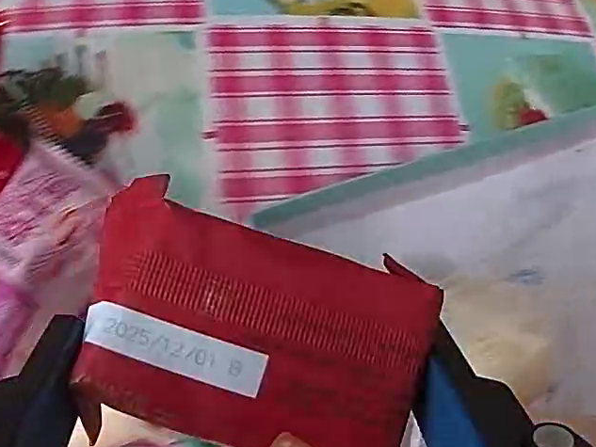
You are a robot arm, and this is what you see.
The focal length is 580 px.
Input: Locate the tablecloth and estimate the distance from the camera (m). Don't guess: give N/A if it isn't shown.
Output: x=328, y=94, 0.281 meters
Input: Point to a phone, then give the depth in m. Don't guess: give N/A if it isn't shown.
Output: N/A
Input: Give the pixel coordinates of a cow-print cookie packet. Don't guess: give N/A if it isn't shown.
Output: N/A
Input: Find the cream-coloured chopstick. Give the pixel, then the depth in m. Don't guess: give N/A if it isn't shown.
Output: N/A
